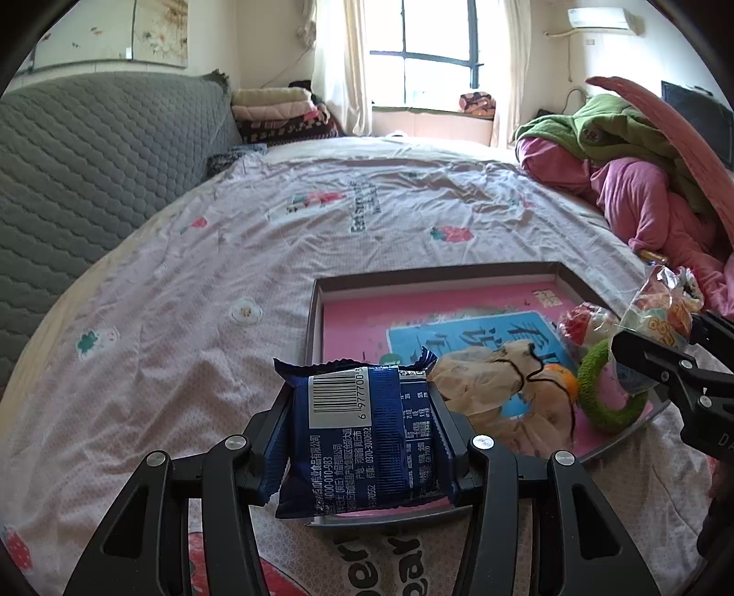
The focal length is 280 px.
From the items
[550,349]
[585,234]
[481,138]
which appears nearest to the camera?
[550,349]

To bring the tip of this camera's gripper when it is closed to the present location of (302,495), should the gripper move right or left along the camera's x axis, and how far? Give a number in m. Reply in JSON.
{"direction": "left", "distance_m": 0.020}

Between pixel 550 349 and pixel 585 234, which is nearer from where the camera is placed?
pixel 550 349

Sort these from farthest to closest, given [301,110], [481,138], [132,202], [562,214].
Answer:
[481,138], [301,110], [132,202], [562,214]

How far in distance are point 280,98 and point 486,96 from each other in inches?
82.93

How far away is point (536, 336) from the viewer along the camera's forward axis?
0.235 metres

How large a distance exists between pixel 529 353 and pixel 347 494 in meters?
0.120

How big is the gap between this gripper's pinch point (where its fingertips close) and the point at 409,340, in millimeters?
124

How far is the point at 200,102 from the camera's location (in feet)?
2.881

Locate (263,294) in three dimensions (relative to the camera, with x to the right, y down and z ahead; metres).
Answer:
(-0.108, -0.022, 0.296)

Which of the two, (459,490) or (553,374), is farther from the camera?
(553,374)

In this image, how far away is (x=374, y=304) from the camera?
287 millimetres

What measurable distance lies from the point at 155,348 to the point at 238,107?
1.742 meters

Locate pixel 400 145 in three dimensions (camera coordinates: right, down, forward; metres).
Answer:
(0.179, -0.810, 1.171)

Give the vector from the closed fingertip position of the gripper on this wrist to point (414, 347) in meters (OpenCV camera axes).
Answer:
(0.045, -0.006, 0.110)

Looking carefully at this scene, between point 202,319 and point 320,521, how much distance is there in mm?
230

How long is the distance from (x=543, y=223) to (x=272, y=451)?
57.5cm

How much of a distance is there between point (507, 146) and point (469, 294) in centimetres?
284.5

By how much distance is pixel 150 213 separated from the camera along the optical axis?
62.9 centimetres

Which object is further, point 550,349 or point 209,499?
point 550,349

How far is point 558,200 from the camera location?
547 millimetres

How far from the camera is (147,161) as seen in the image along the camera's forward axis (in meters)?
0.592

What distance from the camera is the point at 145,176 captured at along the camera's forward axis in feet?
1.944

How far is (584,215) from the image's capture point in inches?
20.94

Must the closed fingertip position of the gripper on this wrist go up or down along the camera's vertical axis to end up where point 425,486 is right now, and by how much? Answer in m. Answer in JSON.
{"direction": "down", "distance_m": 0.024}

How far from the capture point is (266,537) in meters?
0.120

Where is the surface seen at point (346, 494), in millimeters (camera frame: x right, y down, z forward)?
(-5, 59, 80)
